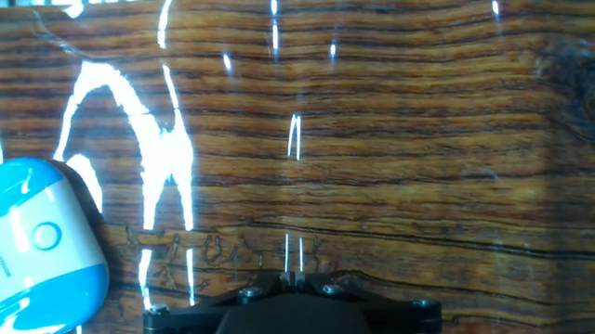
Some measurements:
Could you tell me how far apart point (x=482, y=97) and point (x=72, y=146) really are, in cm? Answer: around 39.7 centimetres
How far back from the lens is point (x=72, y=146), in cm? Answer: around 41.3 centimetres
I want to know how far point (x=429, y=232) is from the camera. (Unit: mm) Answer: around 391 millimetres
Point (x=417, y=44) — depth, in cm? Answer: around 40.2 centimetres
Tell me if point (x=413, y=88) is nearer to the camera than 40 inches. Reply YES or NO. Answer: YES
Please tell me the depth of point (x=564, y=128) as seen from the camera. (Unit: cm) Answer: around 38.9 centimetres
